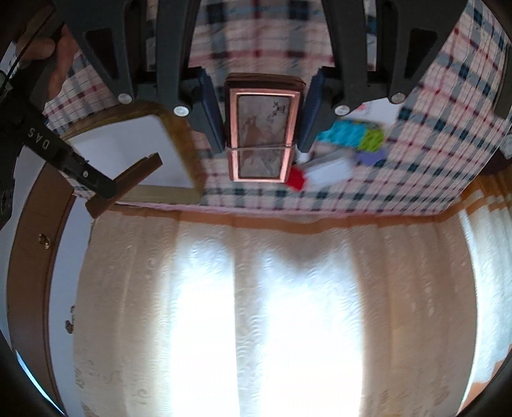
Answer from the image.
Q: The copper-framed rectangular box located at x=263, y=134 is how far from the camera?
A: approx. 10 cm
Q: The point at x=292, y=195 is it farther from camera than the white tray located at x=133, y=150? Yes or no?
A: yes
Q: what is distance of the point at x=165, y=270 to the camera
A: approx. 40 cm
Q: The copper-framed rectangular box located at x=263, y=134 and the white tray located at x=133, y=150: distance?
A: approx. 30 cm
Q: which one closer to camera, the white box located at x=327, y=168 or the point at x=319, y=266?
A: the white box located at x=327, y=168
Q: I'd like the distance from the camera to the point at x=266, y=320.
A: approx. 33 cm
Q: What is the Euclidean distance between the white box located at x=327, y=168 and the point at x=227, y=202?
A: approx. 23 cm
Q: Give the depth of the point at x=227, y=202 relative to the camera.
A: approx. 43 cm
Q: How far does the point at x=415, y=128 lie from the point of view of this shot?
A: approx. 22 cm
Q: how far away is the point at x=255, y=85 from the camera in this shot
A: approx. 8 cm
